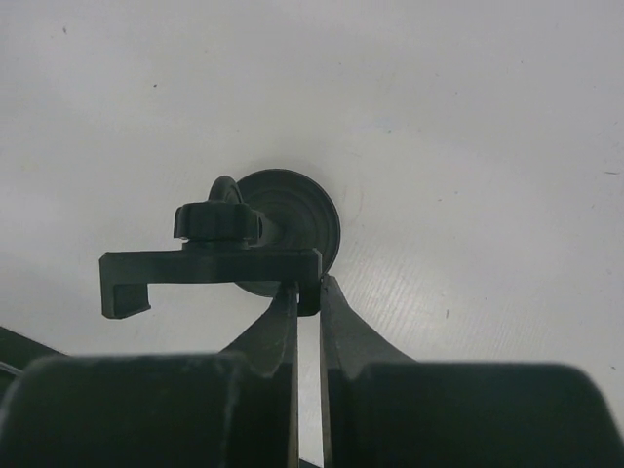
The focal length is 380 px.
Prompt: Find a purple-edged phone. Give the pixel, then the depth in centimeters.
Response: I can't answer that: there isn't a purple-edged phone in the photo.

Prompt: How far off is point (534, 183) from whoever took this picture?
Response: 34.5 centimetres

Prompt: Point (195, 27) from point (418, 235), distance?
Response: 28.4 centimetres

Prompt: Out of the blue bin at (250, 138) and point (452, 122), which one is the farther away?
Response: I don't see any blue bin in this image.

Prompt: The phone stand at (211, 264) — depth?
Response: 12.2 centimetres

